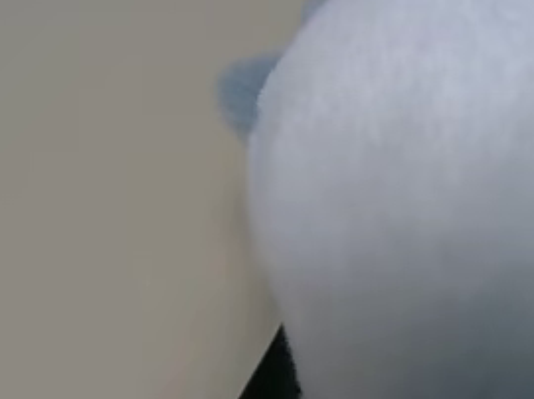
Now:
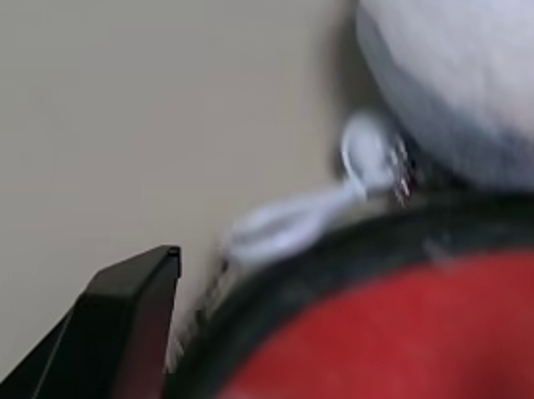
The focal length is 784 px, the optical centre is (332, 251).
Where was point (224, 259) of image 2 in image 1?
out of view
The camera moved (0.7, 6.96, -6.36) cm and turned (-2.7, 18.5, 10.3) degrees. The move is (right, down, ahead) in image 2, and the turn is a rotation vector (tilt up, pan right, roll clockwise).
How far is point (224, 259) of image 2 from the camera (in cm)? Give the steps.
Same point in image 1: out of view, so can't triangulate
Depth by eye ≈ 20.2 cm
